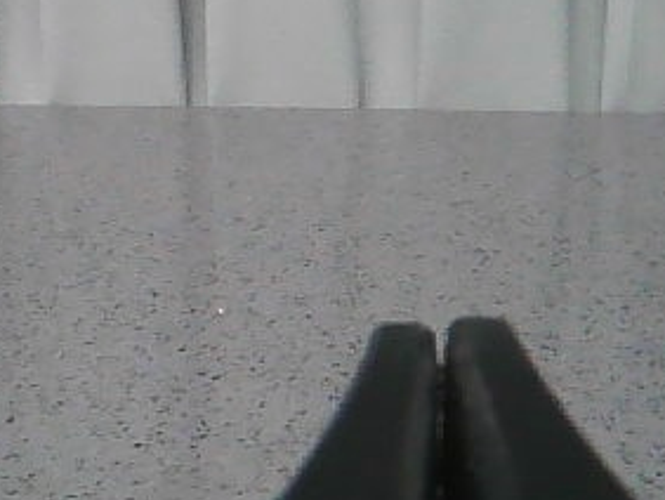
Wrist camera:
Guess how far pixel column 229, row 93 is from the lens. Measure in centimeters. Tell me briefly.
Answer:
The camera is separated from pixel column 229, row 93 by 76.8 cm.
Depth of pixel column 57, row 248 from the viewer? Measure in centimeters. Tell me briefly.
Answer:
Measured from the camera, pixel column 57, row 248 is 54.6 cm away.
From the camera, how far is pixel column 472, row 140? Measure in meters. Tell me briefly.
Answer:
From the lens, pixel column 472, row 140 is about 0.693 m away.
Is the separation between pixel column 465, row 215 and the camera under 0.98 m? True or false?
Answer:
true
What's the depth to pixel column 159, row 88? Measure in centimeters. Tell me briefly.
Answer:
The camera is separated from pixel column 159, row 88 by 77.2 cm.
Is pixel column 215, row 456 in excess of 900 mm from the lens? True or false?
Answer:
false
